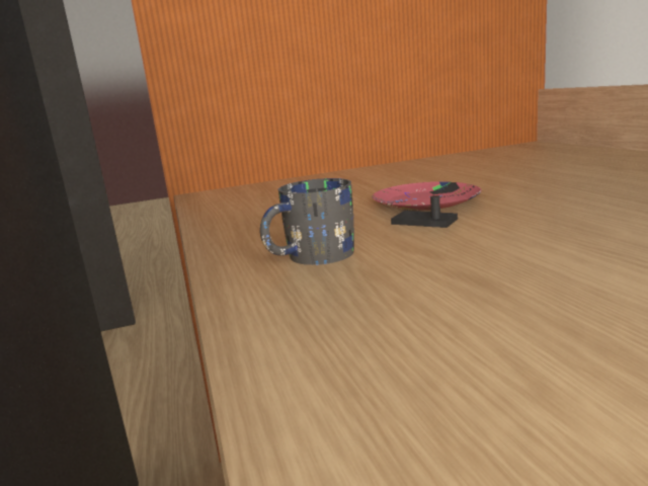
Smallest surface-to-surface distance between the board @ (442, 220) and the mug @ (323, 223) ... 96 millimetres
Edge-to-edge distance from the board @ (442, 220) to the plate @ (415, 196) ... 11 millimetres
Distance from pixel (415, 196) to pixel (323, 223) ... 317 millimetres
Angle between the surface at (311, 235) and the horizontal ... 87 degrees
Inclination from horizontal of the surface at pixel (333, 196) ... 90 degrees
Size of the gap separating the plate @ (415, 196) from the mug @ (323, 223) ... 145 millimetres
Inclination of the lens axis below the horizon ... 17 degrees
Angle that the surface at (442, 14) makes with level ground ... 90 degrees
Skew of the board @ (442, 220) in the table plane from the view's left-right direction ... 33 degrees
